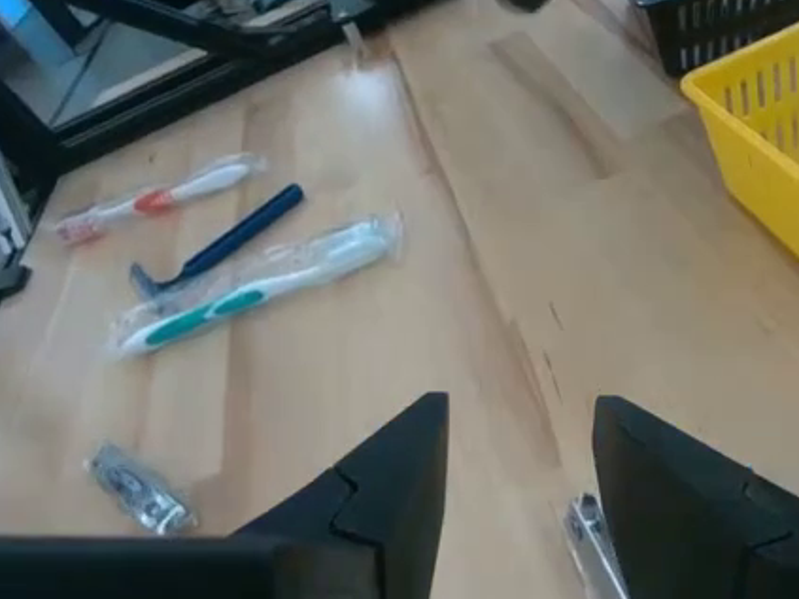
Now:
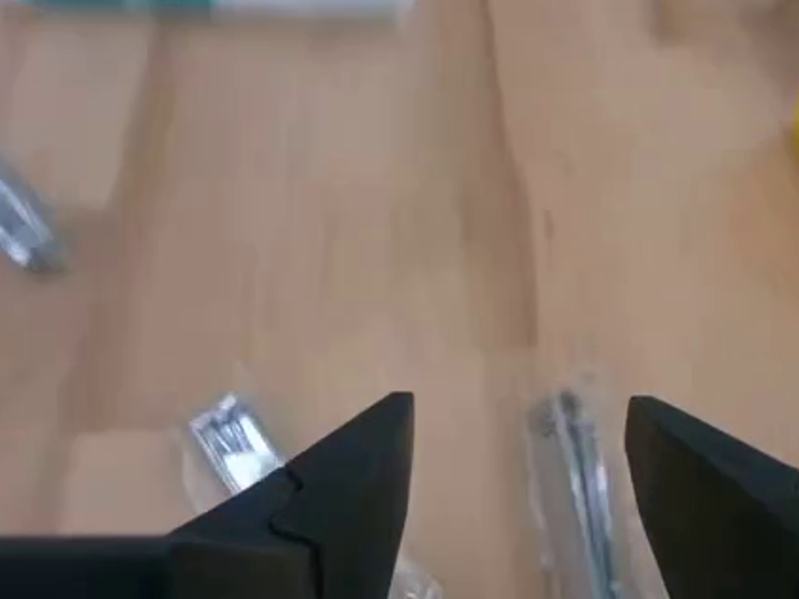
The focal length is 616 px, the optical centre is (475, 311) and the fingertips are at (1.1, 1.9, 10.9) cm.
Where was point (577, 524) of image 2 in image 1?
out of view
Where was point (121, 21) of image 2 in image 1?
[208, 329]
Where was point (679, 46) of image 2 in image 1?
[616, 175]
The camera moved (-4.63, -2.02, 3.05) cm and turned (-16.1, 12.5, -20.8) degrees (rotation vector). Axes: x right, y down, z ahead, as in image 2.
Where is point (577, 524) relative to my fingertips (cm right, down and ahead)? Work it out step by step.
In image 1: out of view, so can't triangulate
Depth by eye ≈ 16.8 cm
Right of the camera = (x - centre x) * depth / focal length = (577 - 475) * 16.8 / 616 = 2.8 cm
Down from the camera = (y - centre y) * depth / focal length = (524 - 311) * 16.8 / 616 = 5.8 cm
Offset = (right, down, depth) - fingertips = (2.8, 5.8, 16.8) - (1.1, 1.9, 10.9) = (1.7, 3.9, 5.9) cm
Between the fingers? no
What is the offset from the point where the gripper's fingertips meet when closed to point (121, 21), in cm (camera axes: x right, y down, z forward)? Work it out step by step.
In image 1: (208, 329)
Lens distortion: small
With the camera's turn undone = (208, 329) rotated by (16.1, -12.5, 20.8) degrees = (57, 1)
Parallax in x = 57 - 121 = -64 px
Pixels from centre = 57 - 475 = -418 px
Depth = (focal length * move right - pixels from centre * move ahead) / parallax = (616 * (-4.63) - (-418) * 3.05) / (-64) = (-2852.08 - (-1274.9)) / (-64) = -1577.18 / (-64) = 24.6 cm
Right of the camera ≈ -14.3 cm
Down from the camera ≈ -11.8 cm
Offset = (right, down, depth) - fingertips = (-14.3, -11.8, 24.6) - (1.1, 1.9, 10.9) = (-15.4, -13.7, 13.7) cm
Between the fingers? no
